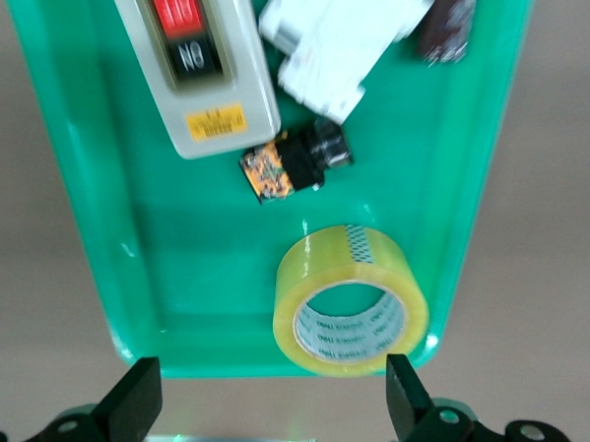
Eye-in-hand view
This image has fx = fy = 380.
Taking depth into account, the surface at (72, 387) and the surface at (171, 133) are 32 centimetres apart.
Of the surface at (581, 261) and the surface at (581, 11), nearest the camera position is the surface at (581, 11).
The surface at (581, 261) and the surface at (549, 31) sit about 19 centimetres from each other.
